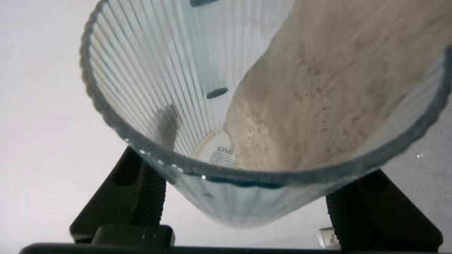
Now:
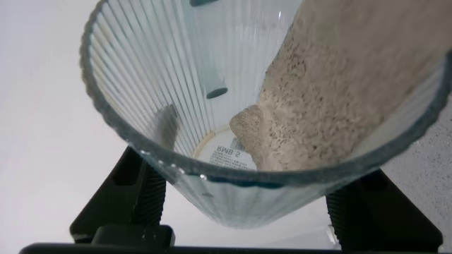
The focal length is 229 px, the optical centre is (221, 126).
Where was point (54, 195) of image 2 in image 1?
[49, 184]
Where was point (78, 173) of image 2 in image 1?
[76, 164]
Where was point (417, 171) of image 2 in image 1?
[418, 183]
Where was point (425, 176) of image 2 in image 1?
[427, 189]
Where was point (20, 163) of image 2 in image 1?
[17, 150]
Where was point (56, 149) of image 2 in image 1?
[55, 139]
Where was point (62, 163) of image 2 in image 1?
[61, 153]
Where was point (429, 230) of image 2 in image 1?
on the gripper
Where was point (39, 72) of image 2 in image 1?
[44, 59]
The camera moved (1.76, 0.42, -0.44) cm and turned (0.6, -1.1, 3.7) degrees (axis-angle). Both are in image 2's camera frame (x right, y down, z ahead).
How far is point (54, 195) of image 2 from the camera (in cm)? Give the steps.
In image 1: (49, 184)
Lens distortion: small
Corrected for the turn = (49, 184) rotated by (-0.6, 1.1, -3.7) degrees = (59, 196)
Parallax in x = 59 − 54 = 5 px, too small to triangulate
Estimated depth ≈ 53.7 cm
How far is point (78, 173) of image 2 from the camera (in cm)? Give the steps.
In image 1: (76, 164)
Lens distortion: small
Corrected for the turn = (76, 164) rotated by (-0.6, 1.1, -3.7) degrees = (85, 175)
Parallax in x = 85 − 78 = 7 px, too small to triangulate
Estimated depth ≈ 50.5 cm
